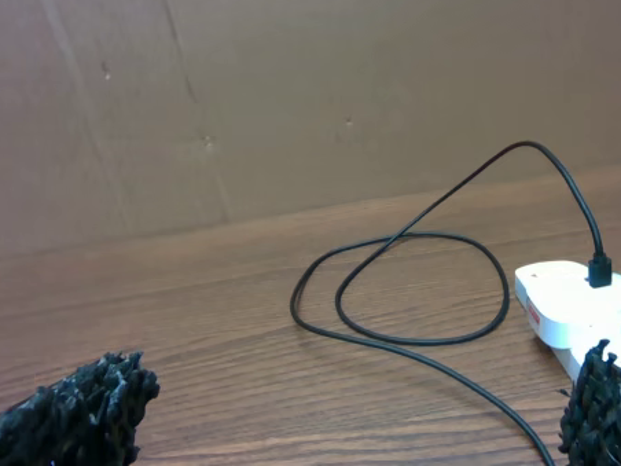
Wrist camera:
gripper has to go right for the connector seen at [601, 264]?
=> Yes.
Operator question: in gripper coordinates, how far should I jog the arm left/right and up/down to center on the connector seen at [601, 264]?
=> Right 159 mm, down 80 mm.
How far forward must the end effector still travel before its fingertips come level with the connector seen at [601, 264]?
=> 185 mm.
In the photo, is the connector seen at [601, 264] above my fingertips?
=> Yes.
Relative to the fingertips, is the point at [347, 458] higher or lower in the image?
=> Lower.
